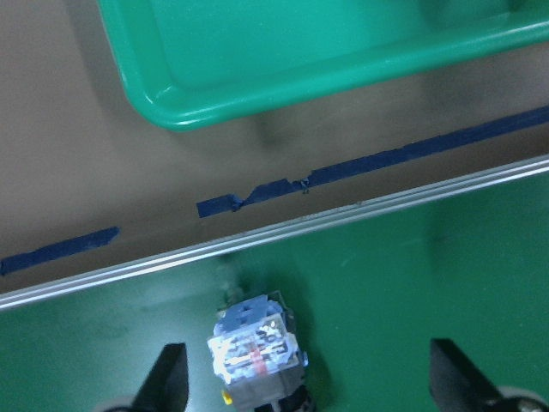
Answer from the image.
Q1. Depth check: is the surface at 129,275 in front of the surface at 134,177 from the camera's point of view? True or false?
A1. True.

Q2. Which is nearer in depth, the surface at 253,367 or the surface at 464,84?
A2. The surface at 253,367.

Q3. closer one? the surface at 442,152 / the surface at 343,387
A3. The surface at 343,387.

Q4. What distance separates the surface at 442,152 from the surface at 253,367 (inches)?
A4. Roughly 6.7 inches.

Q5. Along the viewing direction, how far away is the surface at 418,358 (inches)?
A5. Roughly 7.8 inches.

